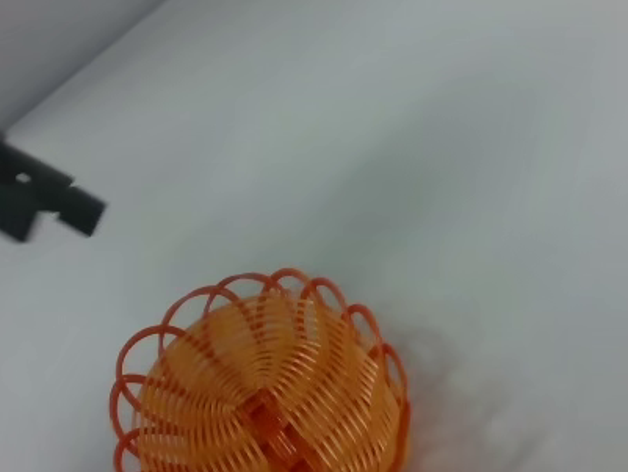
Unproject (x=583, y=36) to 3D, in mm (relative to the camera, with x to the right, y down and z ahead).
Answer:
(172, -127, 621)

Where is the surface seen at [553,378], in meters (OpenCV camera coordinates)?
(0.116, 0.069, 0.458)

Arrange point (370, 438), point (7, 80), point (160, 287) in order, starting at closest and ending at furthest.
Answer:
point (370, 438) → point (160, 287) → point (7, 80)

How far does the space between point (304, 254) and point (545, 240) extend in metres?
0.151

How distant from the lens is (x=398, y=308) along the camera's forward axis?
533 millimetres

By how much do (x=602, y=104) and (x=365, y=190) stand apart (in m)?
0.149

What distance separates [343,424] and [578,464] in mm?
111

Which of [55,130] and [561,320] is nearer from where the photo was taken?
[561,320]

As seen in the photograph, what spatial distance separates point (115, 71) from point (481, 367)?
0.547 meters

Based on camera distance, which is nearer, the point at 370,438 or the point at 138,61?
the point at 370,438

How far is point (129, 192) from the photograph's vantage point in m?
0.730

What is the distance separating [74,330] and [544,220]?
1.045 ft

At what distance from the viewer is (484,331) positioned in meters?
0.496

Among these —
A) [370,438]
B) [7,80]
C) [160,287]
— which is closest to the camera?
[370,438]

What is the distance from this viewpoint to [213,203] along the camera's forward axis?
2.194 ft

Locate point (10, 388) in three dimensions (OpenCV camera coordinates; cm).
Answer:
(-20.3, 10.1, 62.8)

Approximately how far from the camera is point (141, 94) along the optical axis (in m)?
0.840

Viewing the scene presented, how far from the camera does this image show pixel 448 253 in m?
0.538

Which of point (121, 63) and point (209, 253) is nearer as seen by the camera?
point (209, 253)

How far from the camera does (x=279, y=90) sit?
29.11 inches

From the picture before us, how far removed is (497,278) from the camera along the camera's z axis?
0.514 metres

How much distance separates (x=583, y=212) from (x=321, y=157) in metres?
0.197

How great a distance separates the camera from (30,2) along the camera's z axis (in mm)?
867
